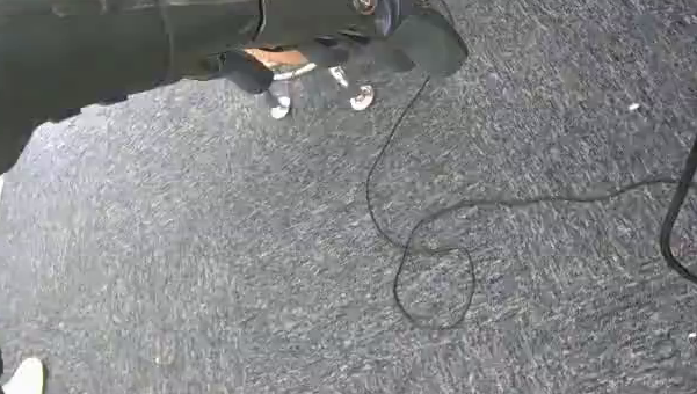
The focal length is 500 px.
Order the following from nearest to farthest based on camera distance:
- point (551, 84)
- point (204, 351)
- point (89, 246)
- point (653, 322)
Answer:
point (653, 322)
point (551, 84)
point (204, 351)
point (89, 246)

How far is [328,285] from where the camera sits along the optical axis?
77.9cm

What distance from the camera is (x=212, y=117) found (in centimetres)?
112.7

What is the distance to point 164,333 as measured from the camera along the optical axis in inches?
38.58

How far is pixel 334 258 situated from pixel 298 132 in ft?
0.914

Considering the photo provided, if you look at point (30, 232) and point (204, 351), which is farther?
point (30, 232)

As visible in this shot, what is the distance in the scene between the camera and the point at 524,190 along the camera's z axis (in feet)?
2.123

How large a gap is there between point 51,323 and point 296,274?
0.837 m

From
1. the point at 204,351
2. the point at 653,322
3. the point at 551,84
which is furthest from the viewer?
the point at 204,351

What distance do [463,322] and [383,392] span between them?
0.485ft

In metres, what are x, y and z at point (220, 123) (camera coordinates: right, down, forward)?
(-0.284, -0.162, 1.104)

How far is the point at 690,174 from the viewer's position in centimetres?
31.1

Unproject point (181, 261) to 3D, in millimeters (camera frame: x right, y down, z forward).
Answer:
(-349, 135, 1023)

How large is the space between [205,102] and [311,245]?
52.7cm

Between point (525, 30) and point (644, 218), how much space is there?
0.328 m

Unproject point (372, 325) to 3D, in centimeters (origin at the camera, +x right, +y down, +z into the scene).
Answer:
(3.4, 18.5, 70.8)

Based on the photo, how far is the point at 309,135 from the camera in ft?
3.033

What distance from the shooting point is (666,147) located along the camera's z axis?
0.569m

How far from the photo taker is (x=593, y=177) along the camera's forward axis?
60.4 cm

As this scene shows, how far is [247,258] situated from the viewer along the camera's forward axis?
909 millimetres

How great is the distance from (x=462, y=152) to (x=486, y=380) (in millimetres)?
315

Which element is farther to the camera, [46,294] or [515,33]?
[46,294]

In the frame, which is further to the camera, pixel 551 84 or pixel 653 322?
pixel 551 84
